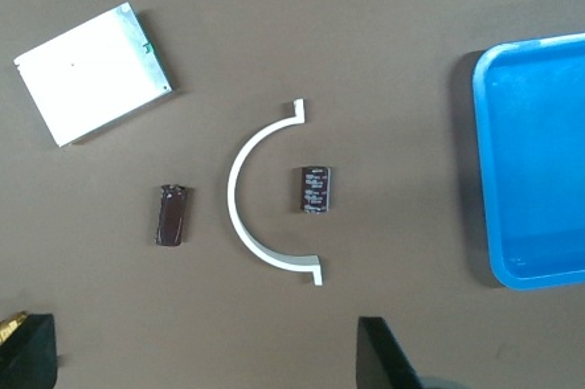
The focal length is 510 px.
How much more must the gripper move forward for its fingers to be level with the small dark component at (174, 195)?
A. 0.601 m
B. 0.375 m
B
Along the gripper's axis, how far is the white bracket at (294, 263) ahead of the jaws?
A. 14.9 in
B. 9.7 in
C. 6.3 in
A
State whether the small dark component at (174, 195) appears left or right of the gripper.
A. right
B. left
B
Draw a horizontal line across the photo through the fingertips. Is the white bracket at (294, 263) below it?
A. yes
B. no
B
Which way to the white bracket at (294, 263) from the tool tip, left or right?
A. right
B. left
A
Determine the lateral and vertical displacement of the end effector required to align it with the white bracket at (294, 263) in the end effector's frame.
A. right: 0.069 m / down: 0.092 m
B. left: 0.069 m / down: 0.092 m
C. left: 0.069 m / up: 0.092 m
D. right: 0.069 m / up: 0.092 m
A
